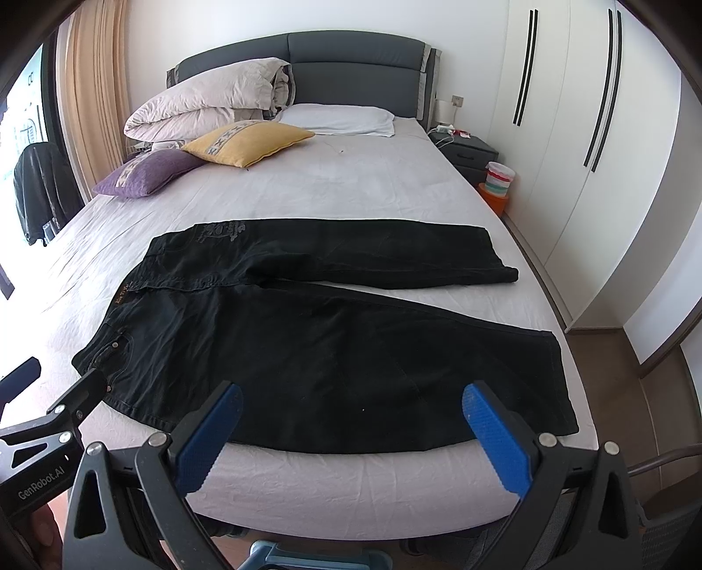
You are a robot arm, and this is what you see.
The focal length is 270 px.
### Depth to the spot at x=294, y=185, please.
roughly 25.2 in

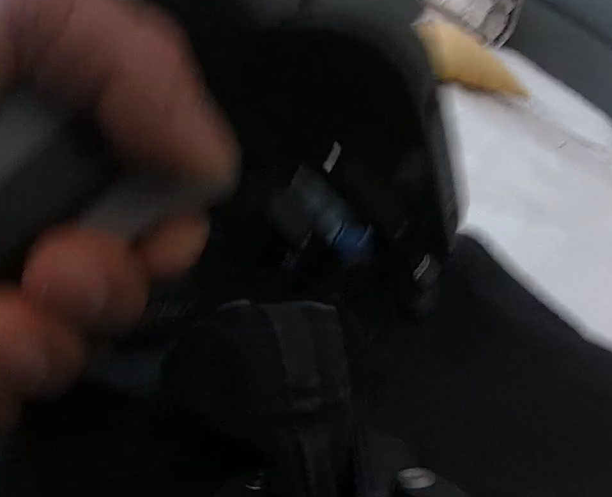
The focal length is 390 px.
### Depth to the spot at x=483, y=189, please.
roughly 14.1 in

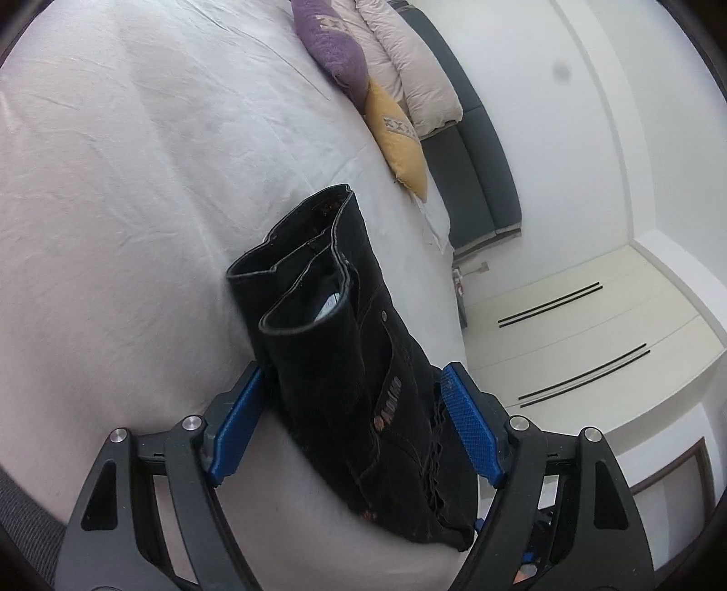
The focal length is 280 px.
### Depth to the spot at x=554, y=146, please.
roughly 62.1 in

